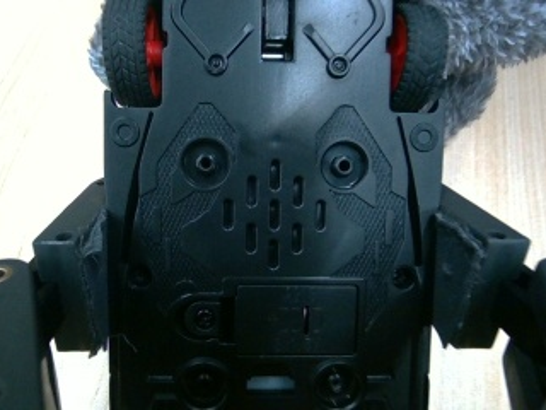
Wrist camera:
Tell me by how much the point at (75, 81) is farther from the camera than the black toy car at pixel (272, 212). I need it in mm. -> around 101mm
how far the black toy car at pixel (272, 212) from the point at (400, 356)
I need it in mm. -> around 44mm
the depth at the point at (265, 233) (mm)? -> around 81mm
